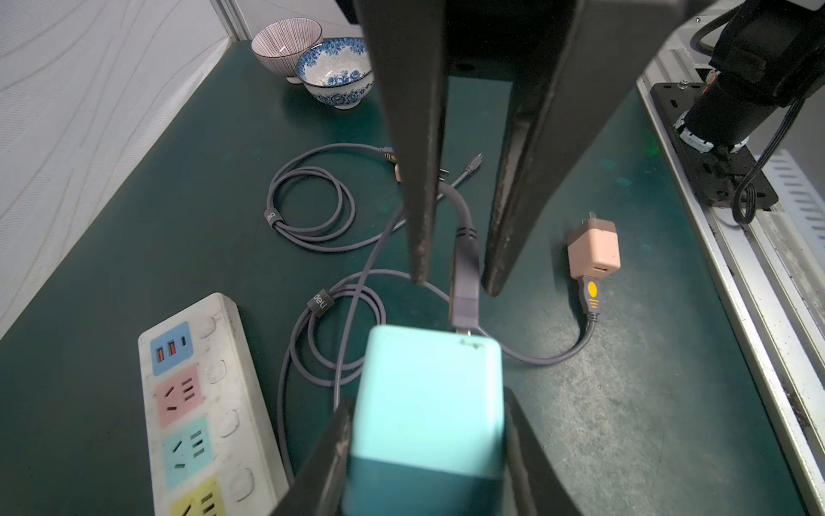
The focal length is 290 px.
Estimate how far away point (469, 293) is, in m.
0.095
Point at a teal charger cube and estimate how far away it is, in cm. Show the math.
Location: (428, 420)
Edges: (353, 419), (503, 432)
Span in pixels = √((503 − 353)² + (432 − 419)²) = 151 px
Physical span ≈ 4.1 cm
Depth = focal length × physical span ÷ span in pixels = 290 × 4.1 ÷ 151 = 7.9 cm
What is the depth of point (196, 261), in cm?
33.6
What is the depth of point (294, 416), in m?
0.249
